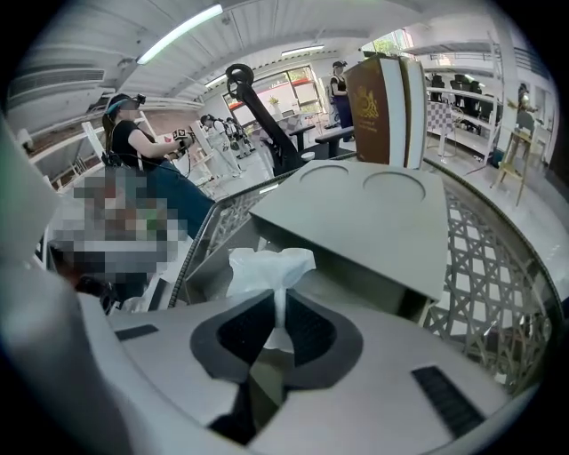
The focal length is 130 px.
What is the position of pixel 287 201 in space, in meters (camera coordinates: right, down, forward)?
(0.006, -0.033, 0.191)

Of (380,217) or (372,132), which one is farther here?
(372,132)

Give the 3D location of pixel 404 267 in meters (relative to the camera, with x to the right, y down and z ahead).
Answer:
(0.091, 0.032, 0.078)

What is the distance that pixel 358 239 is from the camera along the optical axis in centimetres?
11.1

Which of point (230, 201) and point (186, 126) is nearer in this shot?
point (230, 201)

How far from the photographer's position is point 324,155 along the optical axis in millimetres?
830

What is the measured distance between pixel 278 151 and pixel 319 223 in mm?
776

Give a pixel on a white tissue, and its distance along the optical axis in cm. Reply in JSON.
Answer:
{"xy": [266, 266], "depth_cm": 11.2}

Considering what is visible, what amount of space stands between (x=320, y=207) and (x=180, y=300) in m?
0.28

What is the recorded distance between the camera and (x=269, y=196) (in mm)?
216

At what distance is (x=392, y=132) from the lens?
162mm

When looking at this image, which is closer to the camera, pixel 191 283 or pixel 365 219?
pixel 365 219

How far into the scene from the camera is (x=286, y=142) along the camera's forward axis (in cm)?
64.3

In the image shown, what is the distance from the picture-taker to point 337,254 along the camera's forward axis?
11.0cm

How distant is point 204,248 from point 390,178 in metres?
0.37

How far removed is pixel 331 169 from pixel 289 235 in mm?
146

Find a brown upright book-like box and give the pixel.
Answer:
(381, 90)

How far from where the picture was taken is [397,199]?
12.3 cm

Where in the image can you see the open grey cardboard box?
(357, 283)

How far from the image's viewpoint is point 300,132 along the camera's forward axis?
1026mm
